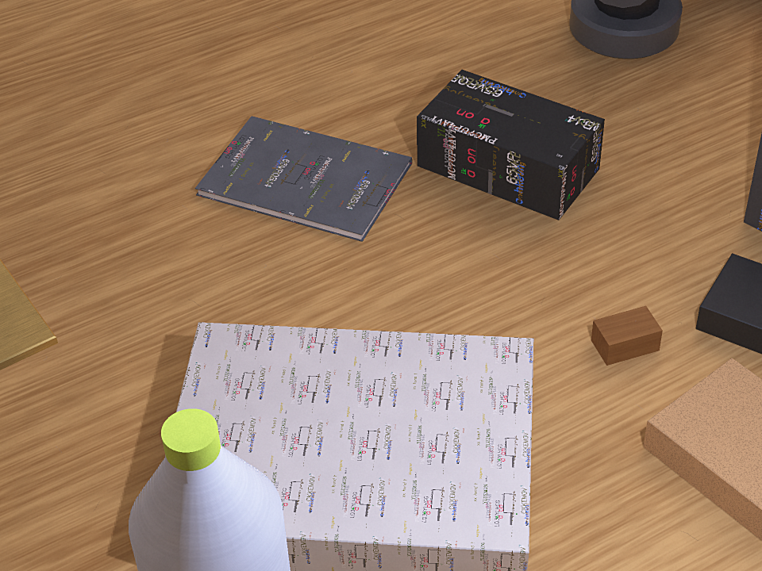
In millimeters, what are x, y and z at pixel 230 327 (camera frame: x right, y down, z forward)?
(-122, 34, 1180)

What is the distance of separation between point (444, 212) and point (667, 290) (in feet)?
0.722

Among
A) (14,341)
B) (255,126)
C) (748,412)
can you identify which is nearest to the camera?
(14,341)

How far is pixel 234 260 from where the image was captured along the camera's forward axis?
1313mm

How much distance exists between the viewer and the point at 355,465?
1.076m

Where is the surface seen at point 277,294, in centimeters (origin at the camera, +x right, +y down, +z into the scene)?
(-9.1, 0.8, 128.1)

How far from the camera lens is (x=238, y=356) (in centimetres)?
115.7

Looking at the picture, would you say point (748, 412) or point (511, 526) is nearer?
point (511, 526)

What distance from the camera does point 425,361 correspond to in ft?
3.765

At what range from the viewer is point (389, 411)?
1112 mm

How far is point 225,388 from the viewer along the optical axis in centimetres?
113.3

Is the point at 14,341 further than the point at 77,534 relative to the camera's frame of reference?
No

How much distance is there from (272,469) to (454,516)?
14.0cm

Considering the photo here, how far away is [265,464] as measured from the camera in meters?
1.079

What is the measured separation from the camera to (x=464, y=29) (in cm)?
155.6

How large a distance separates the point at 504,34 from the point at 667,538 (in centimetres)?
65.4

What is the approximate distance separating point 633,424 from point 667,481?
61 mm
